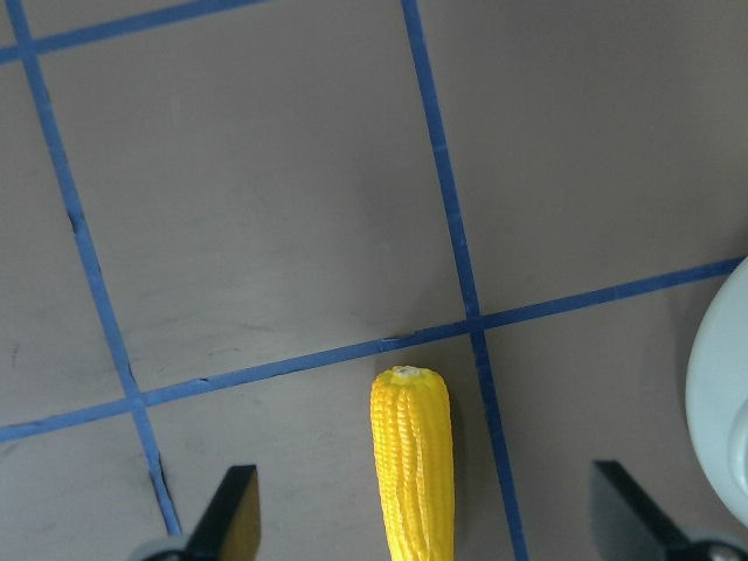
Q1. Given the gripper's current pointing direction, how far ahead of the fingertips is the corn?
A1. About 16.9cm.

